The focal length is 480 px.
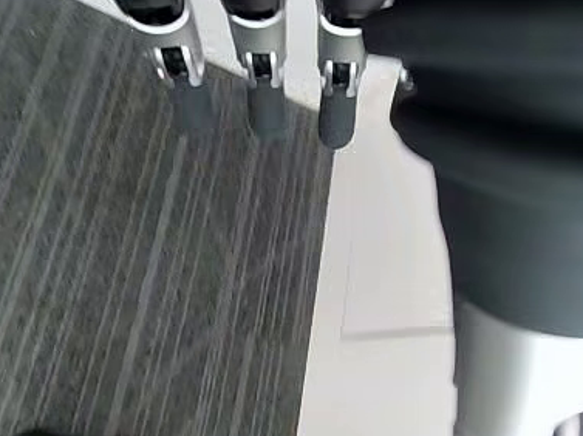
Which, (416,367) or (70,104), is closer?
(416,367)

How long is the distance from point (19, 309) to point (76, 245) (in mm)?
102

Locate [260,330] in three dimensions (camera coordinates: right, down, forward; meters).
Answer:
(-0.049, 0.175, 0.743)

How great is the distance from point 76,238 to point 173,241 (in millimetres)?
125

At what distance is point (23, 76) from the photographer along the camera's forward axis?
0.698 meters

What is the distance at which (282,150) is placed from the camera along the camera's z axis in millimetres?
844

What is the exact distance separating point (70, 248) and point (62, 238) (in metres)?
0.015

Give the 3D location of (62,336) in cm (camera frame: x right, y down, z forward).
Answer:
(-28.8, 15.1, 63.4)

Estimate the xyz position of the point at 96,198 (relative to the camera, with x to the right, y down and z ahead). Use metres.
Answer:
(-0.268, -0.025, 0.695)

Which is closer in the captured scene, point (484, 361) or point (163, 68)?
point (484, 361)

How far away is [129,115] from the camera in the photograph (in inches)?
29.33

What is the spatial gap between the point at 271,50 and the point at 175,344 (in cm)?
60.0

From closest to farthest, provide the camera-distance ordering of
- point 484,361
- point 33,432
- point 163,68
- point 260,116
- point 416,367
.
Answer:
point 484,361 → point 163,68 → point 260,116 → point 416,367 → point 33,432

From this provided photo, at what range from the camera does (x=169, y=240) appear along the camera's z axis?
2.364 ft

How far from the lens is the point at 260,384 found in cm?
72.1

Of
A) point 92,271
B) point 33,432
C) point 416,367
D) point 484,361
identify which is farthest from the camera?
point 92,271

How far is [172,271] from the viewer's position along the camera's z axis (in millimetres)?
711

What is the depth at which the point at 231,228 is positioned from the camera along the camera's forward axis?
0.766 m

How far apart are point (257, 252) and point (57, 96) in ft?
1.167

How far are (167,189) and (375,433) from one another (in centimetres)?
45.0

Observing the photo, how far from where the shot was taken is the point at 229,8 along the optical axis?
143 millimetres

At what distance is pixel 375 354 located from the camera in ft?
2.006

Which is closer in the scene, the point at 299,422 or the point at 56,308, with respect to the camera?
the point at 56,308
